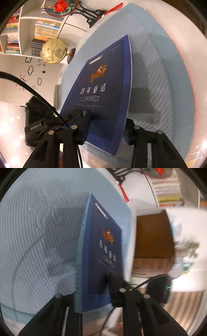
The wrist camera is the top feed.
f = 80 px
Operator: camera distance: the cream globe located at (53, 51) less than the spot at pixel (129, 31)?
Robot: Nope.
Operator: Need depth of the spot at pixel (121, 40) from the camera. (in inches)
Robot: About 6.6 in.
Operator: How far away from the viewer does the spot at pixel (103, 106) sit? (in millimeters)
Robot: About 120 mm.
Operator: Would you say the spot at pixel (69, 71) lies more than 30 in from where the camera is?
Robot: Nope.
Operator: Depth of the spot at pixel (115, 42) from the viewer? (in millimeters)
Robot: About 186 mm.
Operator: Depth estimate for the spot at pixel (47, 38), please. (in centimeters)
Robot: About 44.6 cm.
